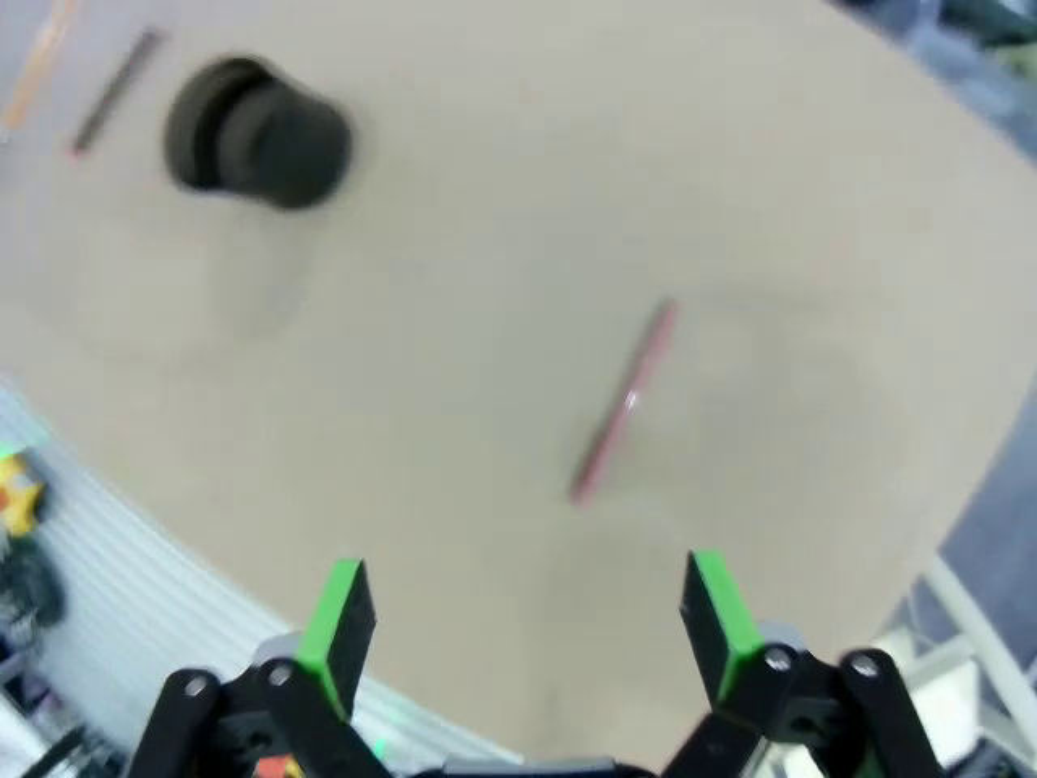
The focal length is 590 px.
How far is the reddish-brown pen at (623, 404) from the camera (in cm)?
37.3
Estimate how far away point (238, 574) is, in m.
0.428
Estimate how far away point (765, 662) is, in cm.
9.4
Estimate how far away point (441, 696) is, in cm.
42.1
